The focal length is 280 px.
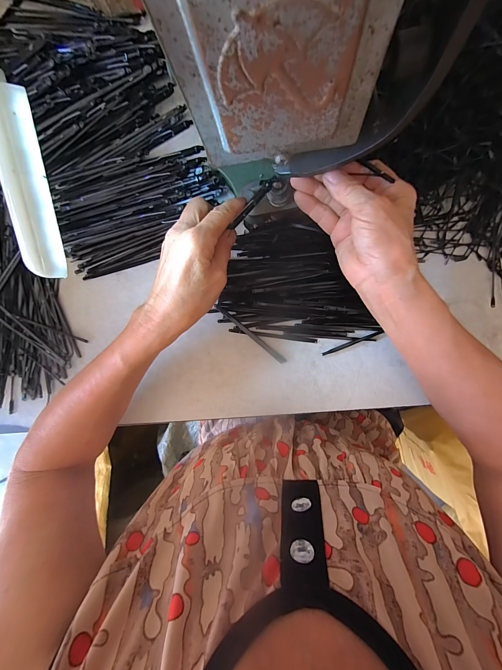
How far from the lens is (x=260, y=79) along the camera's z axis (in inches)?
4.72

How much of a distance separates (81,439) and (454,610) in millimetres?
289

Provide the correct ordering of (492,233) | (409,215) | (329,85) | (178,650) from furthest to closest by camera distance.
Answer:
(492,233) → (409,215) → (178,650) → (329,85)

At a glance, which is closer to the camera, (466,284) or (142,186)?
(466,284)

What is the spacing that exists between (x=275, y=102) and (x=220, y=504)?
0.858ft

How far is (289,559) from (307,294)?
0.227m

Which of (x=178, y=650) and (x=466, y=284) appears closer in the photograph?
(x=178, y=650)

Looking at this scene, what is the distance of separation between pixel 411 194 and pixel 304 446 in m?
0.245

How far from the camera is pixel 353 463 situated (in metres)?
0.261

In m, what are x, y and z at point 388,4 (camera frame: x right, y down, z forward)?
(0.049, -0.118, 0.101)

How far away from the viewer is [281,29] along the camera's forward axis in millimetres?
101

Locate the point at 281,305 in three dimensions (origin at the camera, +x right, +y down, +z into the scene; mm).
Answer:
(33, -32, 311)

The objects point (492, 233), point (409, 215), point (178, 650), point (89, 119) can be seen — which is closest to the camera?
point (178, 650)

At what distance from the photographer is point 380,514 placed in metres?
0.208

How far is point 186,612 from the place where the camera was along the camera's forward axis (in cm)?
16.1

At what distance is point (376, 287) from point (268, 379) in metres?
0.151

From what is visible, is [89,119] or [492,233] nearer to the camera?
[492,233]

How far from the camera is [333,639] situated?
14.1cm

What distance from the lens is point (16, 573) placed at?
0.629 feet

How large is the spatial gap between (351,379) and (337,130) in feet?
0.759

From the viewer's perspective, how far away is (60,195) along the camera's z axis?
351mm

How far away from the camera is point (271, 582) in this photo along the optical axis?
17.0 centimetres

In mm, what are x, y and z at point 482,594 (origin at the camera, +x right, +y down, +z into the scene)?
(137, 153, 167)
